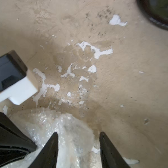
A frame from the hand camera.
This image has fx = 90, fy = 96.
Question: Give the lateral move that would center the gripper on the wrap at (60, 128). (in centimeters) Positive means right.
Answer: -2.7

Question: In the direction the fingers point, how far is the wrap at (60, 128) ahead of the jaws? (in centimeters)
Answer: 3.5

